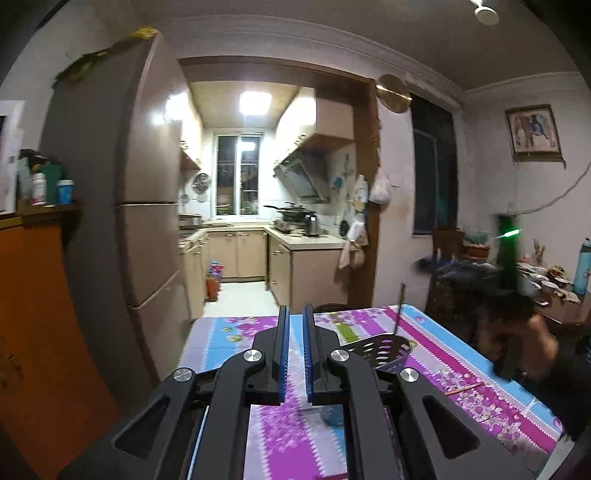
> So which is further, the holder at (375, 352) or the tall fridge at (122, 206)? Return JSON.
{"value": "tall fridge"}
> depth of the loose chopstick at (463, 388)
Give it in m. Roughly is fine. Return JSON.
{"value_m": 0.33}
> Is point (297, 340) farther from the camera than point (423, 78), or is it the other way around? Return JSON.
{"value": "point (423, 78)"}
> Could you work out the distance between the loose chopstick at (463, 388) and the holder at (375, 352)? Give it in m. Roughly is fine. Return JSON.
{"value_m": 0.26}
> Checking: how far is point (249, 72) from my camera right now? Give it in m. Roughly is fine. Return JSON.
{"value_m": 1.22}
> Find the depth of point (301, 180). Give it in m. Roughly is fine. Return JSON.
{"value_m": 2.53}
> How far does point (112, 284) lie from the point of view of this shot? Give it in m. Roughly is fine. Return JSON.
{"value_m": 0.59}
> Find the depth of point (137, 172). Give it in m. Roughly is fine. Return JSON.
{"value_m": 0.61}
